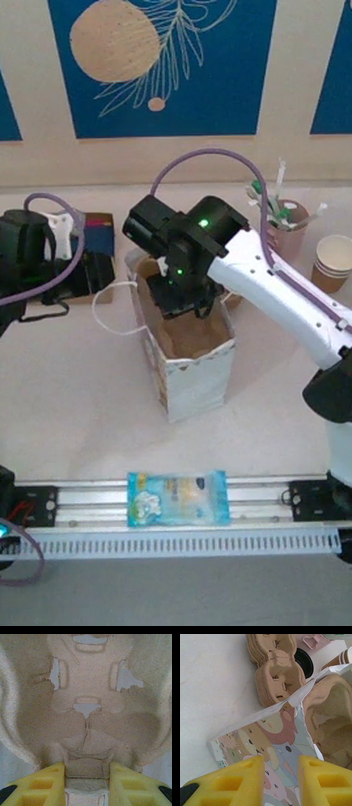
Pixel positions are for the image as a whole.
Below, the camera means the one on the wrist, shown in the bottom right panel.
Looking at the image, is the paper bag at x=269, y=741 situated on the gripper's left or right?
Left
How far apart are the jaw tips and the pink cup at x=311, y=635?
Approx. 40.8 centimeters
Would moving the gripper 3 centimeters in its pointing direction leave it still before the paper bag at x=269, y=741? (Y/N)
Y
